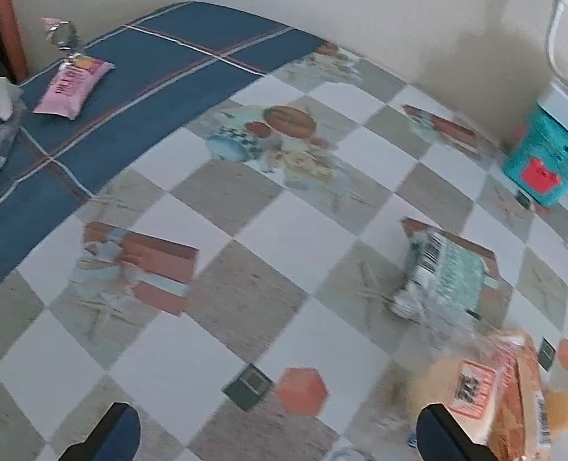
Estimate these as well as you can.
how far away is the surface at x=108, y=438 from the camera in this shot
74 mm
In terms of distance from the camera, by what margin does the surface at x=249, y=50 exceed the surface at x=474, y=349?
232 mm
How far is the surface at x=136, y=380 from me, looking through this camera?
184 mm
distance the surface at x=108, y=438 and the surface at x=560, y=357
330 mm
